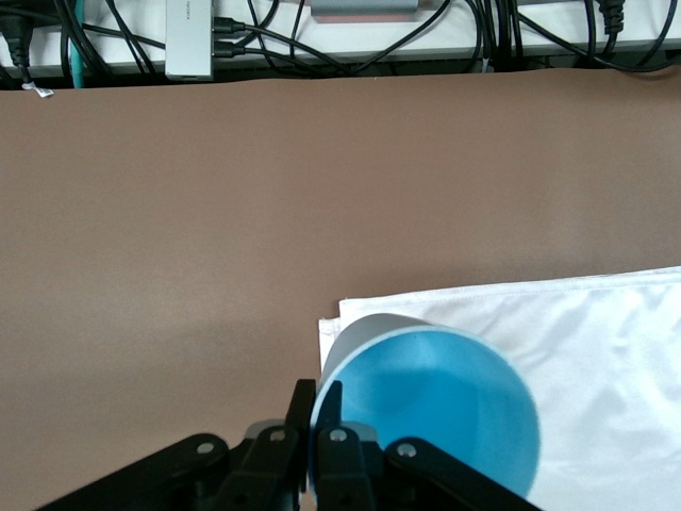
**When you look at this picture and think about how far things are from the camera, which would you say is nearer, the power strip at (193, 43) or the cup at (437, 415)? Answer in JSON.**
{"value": "cup"}

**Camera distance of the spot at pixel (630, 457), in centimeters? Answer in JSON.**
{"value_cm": 33.4}

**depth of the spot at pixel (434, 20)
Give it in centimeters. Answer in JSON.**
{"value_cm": 37.7}

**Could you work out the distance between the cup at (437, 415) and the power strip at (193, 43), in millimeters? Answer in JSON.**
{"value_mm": 352}

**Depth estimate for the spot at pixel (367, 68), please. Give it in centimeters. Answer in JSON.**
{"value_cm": 38.4}

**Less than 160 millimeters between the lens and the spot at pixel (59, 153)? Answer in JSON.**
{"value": false}

